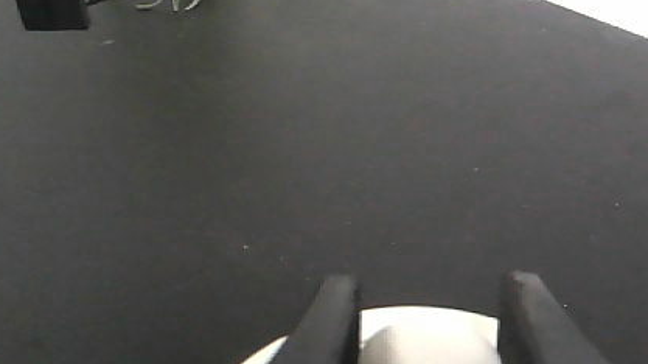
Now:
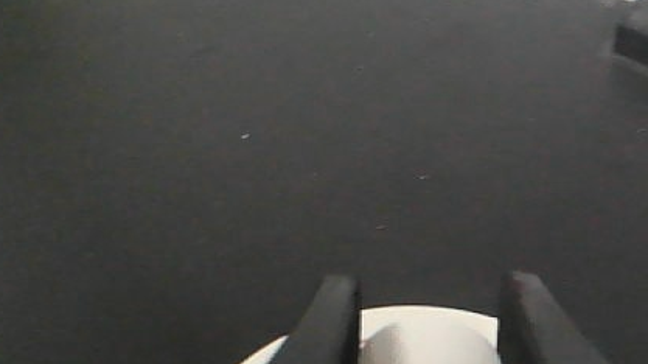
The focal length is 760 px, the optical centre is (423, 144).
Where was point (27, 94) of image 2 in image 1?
[311, 131]
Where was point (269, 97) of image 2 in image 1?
[486, 141]
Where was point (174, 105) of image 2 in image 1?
[419, 144]
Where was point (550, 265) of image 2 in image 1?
out of view
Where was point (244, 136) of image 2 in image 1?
[476, 168]
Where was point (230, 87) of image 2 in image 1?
[456, 133]
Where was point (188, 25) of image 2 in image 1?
[410, 85]
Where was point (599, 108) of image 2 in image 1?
out of view
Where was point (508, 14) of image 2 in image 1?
out of view
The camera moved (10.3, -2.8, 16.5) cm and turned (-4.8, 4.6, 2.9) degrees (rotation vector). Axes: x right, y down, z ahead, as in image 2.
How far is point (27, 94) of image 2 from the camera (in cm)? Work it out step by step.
In image 1: (311, 131)
Lens distortion: small
Without the rotation = (311, 131) rotated by (4.8, -4.6, -2.9) degrees = (245, 74)
Shift in x = 245 - 27 = 218 px
Pixels from centre = 245 - 423 = -178 px
Depth = (focal length × move right - pixels from centre × move ahead) / shift = (760 × 10.3 - (-178) × 16.5) / 218 = (7828 - (-2937)) / 218 = 10765 / 218 = 49.4 cm
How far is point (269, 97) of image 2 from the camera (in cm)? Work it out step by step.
In image 1: (486, 141)
Lens distortion: small
Without the rotation = (486, 141) rotated by (4.8, -4.6, -2.9) degrees = (423, 76)
Shift in x = 423 - 269 = 154 px
Pixels from centre = 423 - 423 = 0 px
Depth = (focal length × move right - pixels from centre × move ahead) / shift = (760 × 10.3 - 0 × 16.5) / 154 = (7828 - 0) / 154 = 7828 / 154 = 50.8 cm
